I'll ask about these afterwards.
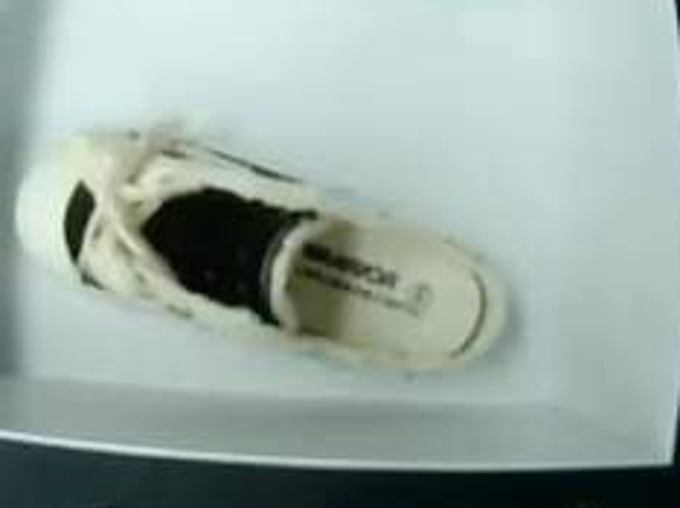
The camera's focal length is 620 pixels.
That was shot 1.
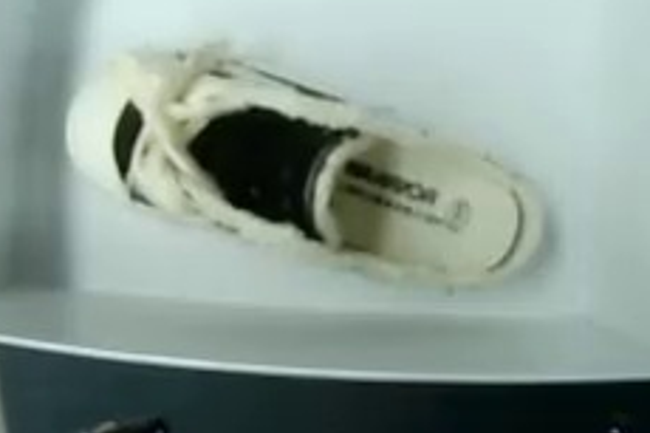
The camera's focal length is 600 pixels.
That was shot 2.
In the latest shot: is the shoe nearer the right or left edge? Left.
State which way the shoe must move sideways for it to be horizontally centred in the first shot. Right.
